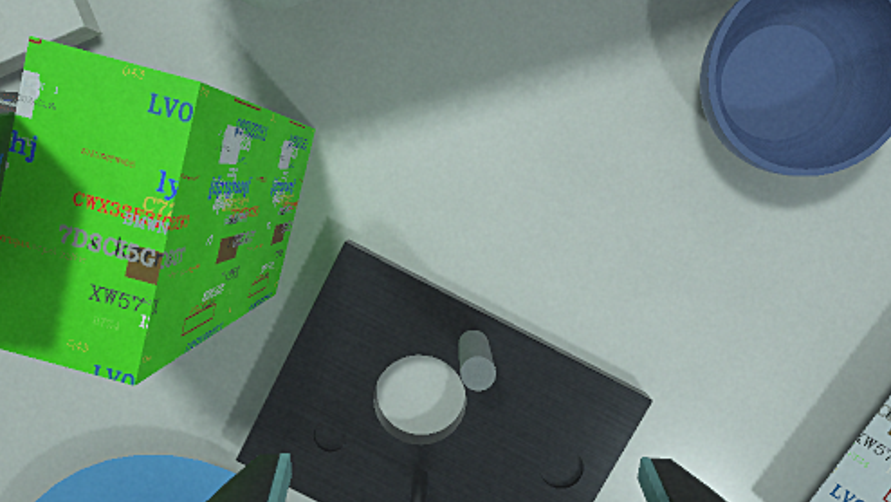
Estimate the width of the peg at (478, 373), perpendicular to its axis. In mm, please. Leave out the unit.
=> 15
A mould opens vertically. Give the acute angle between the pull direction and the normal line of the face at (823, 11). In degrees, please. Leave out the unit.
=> 52
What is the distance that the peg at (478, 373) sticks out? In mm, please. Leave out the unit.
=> 53
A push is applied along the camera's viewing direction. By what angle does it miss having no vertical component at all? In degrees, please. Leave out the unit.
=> 85
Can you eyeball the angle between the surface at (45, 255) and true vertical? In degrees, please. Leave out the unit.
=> 90
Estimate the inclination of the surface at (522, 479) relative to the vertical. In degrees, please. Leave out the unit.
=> 90
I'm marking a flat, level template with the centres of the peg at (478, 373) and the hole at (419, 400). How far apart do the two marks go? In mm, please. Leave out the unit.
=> 39
